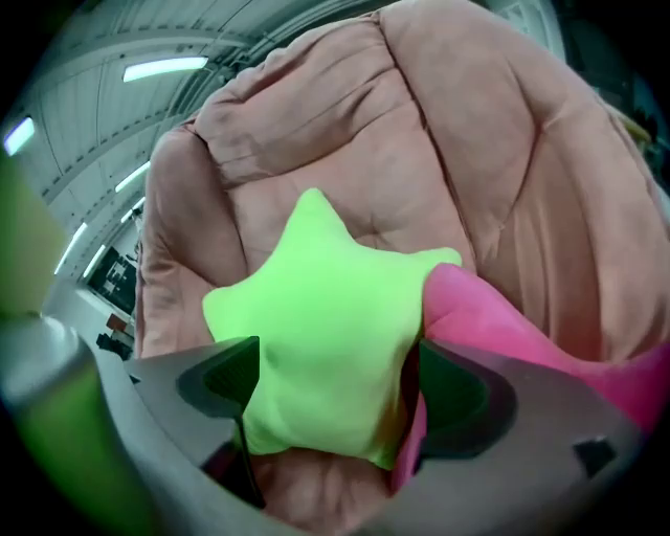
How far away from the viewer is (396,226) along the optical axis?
0.198 meters

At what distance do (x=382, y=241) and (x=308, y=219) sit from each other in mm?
108

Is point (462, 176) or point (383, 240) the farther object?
point (383, 240)

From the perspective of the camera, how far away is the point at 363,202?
0.209 metres

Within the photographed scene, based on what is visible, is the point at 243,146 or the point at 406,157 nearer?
the point at 406,157

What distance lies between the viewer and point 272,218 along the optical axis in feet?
0.773

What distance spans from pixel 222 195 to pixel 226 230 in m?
0.071

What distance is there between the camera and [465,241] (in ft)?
0.528

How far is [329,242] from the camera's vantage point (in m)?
0.157

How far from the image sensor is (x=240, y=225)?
0.248 meters

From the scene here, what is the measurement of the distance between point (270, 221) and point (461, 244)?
0.270 meters

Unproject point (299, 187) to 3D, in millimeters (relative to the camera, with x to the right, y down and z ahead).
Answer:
(-57, -122, 232)

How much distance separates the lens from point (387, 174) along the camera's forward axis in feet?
0.589

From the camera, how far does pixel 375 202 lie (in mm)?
201

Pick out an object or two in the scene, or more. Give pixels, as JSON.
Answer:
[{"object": "green pillow", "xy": [325, 315]}, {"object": "magenta pillow", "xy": [504, 326]}]

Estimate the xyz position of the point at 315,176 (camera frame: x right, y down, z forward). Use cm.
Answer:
(-3.1, -13.7, 22.5)

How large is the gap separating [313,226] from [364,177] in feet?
0.334

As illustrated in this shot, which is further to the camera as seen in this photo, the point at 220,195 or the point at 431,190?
the point at 220,195
